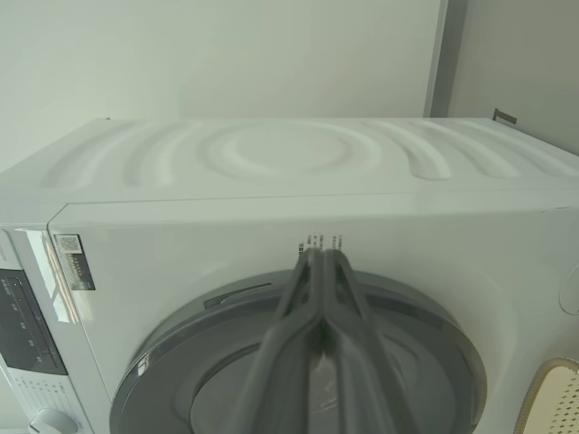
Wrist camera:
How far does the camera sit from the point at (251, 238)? Roughly 35 cm.
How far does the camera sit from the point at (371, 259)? Roughly 37 cm.
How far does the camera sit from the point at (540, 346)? Roughly 44 cm.
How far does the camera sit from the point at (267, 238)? Roughly 35 cm.
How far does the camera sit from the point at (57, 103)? Roughly 81 cm.
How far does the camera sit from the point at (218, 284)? Roughly 37 cm.
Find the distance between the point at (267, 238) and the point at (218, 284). Just about 7 cm.
